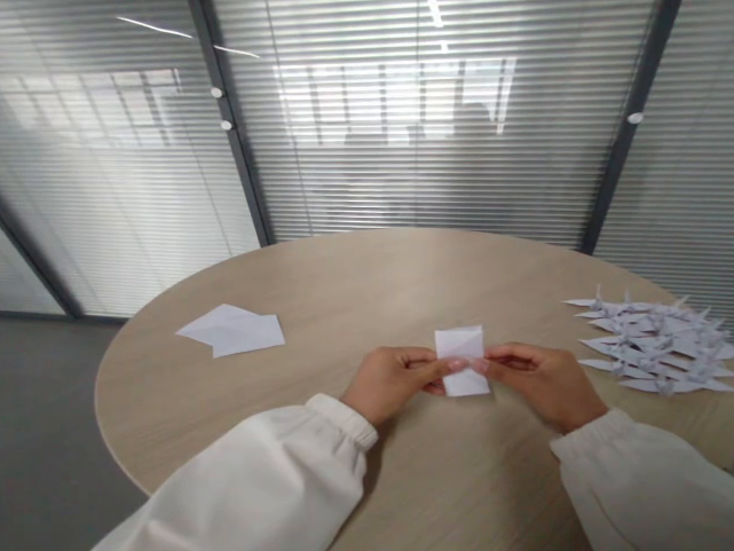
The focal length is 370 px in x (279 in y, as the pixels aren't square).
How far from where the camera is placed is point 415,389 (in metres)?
0.310

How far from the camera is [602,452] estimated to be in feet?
0.803

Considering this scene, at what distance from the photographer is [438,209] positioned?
1932mm

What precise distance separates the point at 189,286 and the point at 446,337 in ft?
1.732

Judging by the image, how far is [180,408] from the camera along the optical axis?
39.2cm

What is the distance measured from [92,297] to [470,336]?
7.364 feet

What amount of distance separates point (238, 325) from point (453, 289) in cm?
34.7

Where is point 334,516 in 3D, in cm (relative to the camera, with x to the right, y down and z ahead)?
(-2.1, 21.4, 24.5)

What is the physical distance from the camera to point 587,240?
3.650ft

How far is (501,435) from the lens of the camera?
32.3 centimetres

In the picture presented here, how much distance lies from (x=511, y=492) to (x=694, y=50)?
124.2 cm

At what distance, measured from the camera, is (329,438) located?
266 mm

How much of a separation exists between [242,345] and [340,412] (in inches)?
9.84

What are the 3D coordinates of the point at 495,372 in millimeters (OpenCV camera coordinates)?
(116, 115, 319)

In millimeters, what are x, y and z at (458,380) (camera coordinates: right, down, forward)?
(87, 130, 334)

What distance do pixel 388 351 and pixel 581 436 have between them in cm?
17.2

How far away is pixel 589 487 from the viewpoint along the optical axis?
0.240m

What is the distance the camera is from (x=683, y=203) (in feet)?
3.223

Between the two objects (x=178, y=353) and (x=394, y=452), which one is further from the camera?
(x=178, y=353)
